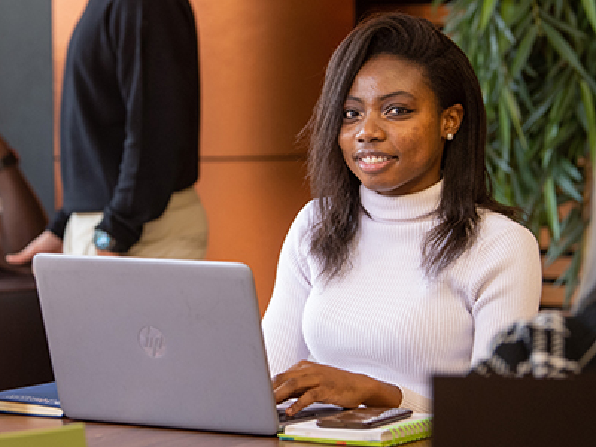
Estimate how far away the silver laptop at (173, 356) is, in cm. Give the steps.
Opposite edges: (46, 343), (264, 343)
True size ~ 26.2 cm
Apparent size = 264 - 46 = 218 px
Focal length ~ 1990 px
Distance from the camera = focal length * true size / apparent size = 1990 * 26.2 / 218 = 239.2 cm
